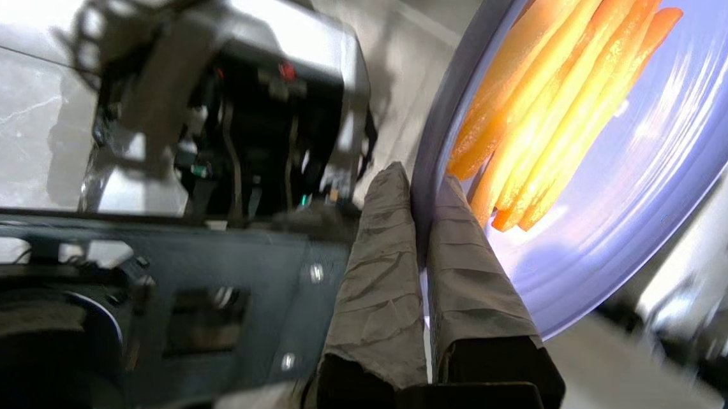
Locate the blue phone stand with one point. Not in view.
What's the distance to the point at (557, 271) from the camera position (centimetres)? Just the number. 21.4
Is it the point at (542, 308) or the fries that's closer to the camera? fries
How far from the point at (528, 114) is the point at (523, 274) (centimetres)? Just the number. 9.4
